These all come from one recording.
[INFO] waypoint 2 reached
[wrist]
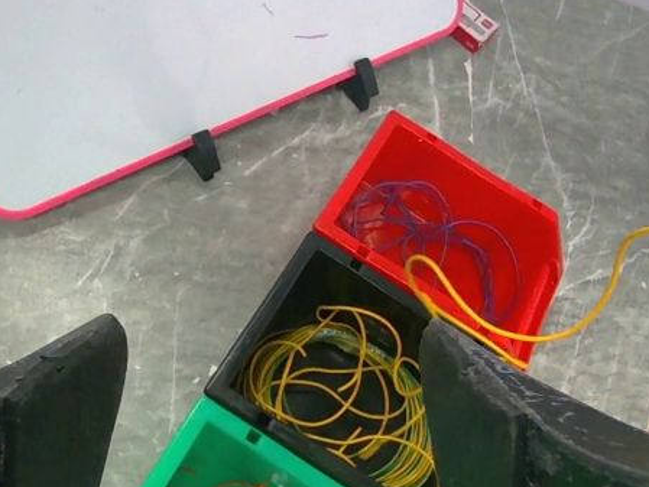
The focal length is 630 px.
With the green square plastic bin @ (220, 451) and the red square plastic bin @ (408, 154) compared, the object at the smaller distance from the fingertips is the green square plastic bin.
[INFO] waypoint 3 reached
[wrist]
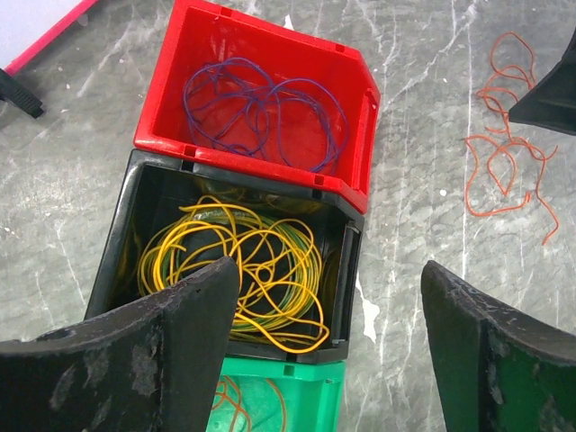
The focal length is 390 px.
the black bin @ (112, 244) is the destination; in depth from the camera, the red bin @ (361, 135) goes closer
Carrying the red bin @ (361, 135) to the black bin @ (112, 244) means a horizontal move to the left in the frame.
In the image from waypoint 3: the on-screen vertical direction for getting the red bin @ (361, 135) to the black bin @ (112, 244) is down
